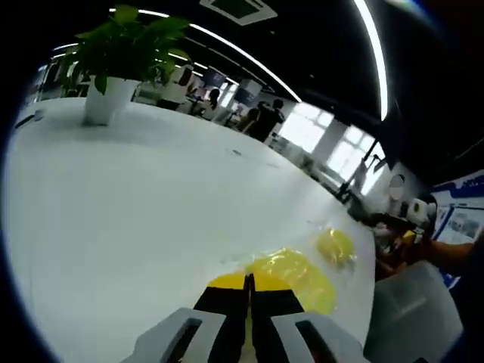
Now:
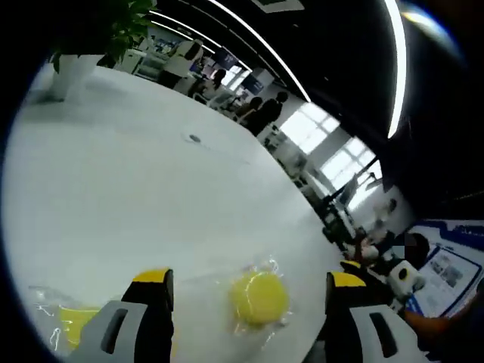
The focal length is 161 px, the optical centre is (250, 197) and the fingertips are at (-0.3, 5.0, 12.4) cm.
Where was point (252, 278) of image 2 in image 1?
[332, 229]
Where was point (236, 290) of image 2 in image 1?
[325, 239]
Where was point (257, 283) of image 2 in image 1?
[336, 231]
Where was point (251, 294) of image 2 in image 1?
[337, 240]
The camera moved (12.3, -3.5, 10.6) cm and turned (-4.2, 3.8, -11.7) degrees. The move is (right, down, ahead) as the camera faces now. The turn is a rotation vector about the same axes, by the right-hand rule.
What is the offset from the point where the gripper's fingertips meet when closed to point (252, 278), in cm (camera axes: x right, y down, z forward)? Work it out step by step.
Same point in image 1: (332, 229)
Lens distortion: too large to triangulate
Depth by eye ≈ 18.9 cm
Right of the camera ≈ 0.3 cm
Down from the camera ≈ 10.6 cm
From the fingertips = (right, down, depth) - fingertips = (0.3, 10.6, 18.9) - (-0.3, 5.0, 12.4) = (0.6, 5.6, 6.5) cm
Would the fingertips close on that exact spot? no
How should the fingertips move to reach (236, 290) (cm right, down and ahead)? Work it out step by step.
Same point in image 1: (325, 239)
Lens distortion: too large to triangulate
Depth by eye ≈ 17.9 cm
Right of the camera ≈ -1.8 cm
Down from the camera ≈ 11.8 cm
From the fingertips = (right, down, depth) - fingertips = (-1.8, 11.8, 17.9) - (-0.3, 5.0, 12.4) = (-1.5, 6.8, 5.5) cm
Would the fingertips close on that exact spot? no
